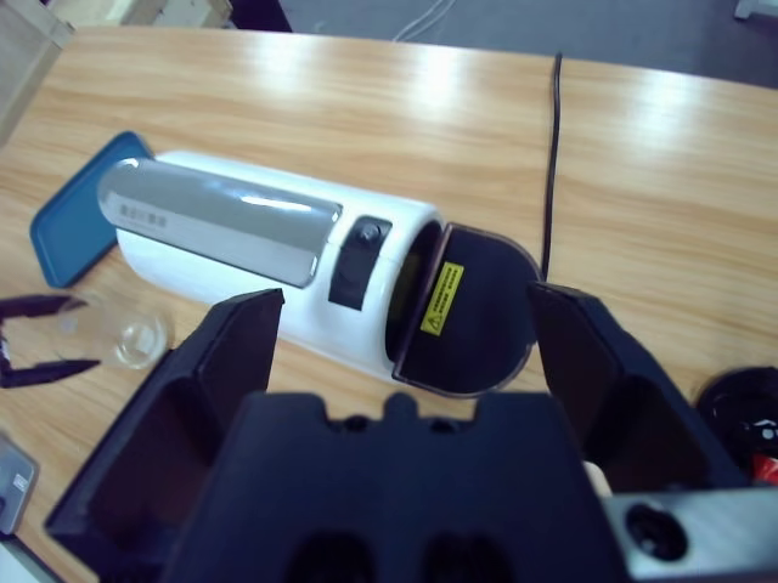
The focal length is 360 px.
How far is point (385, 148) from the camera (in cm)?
45.4
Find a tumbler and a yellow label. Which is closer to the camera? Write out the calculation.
Tumbler: at (135, 341), depth ≈ 47.2 cm
Yellow label: at (441, 300), depth ≈ 21.9 cm
Compare the depths: 21.9 < 47.2
Closer to the camera: yellow label
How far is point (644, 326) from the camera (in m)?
0.342
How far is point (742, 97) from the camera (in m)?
0.369
